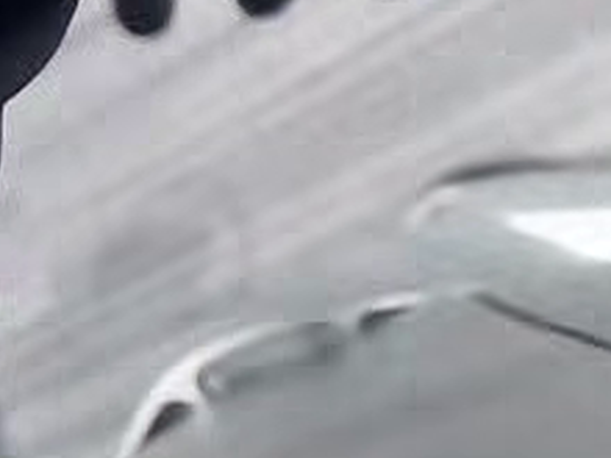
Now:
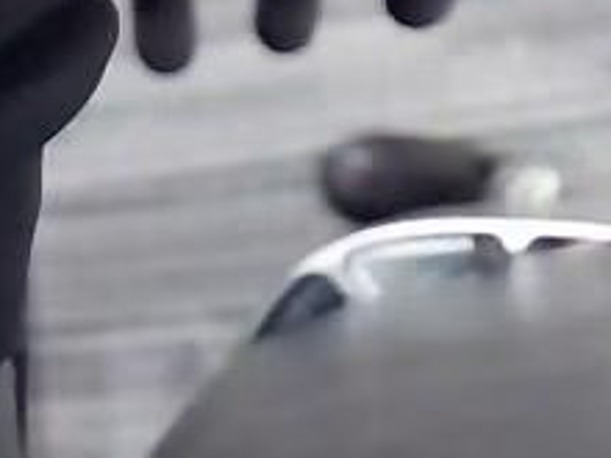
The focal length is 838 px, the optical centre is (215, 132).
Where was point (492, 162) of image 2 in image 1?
hidden
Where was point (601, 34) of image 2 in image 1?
[487, 247]
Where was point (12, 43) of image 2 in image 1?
on the gripper
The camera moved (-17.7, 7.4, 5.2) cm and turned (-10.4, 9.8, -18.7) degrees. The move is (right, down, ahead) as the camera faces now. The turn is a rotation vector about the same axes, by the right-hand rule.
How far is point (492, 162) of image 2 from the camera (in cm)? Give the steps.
Match in image 1: hidden, so can't triangulate
Estimated depth ≈ 54.5 cm
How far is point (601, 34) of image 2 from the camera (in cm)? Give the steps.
Match in image 1: (487, 247)
Lens distortion: small
With the camera's turn undone = (487, 247) rotated by (10.4, -9.8, 18.7) degrees = (311, 149)
Shift in x = 311 - 601 = -290 px
Pixels from centre = 311 - 215 = 96 px
Depth = (focal length · move right - pixels from centre · move ahead) / shift = (838 · (-17.7) - 96 · 5.2) / (-290) = (-14832.6 - 499.2) / (-290) = -15331.8 / (-290) = 52.9 cm
